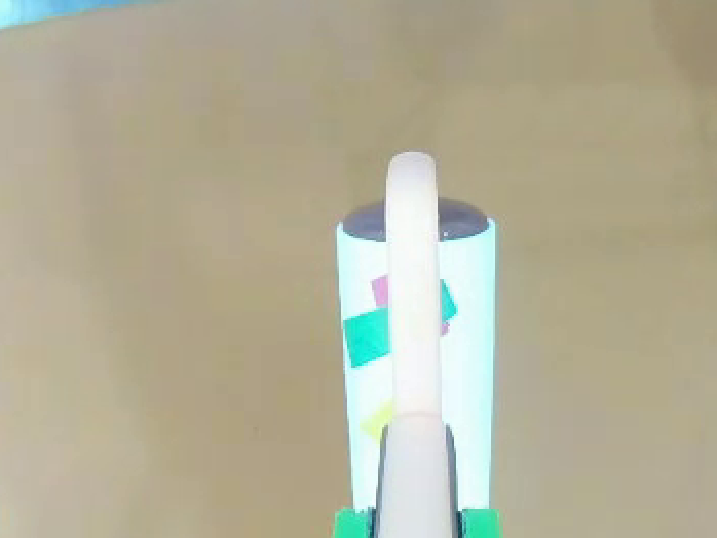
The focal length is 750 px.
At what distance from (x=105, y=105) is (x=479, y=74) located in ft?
0.696

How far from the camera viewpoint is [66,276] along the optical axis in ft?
1.367

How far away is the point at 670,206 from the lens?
411 mm

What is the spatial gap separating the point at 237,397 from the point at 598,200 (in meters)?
0.237

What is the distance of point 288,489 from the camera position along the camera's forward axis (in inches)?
16.85

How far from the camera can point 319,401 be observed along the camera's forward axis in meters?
0.424

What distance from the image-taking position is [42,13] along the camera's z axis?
1184 millimetres

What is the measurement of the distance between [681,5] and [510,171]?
149 millimetres

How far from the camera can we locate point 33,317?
0.419m

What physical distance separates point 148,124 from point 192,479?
0.209m

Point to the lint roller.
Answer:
(469, 348)

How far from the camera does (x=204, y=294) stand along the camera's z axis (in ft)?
1.370

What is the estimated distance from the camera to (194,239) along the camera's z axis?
41.5 centimetres

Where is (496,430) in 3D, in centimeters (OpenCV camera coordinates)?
(8.0, 9.4, 42.4)

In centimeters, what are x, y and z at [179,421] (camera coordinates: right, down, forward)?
(-10.6, 8.8, 42.4)
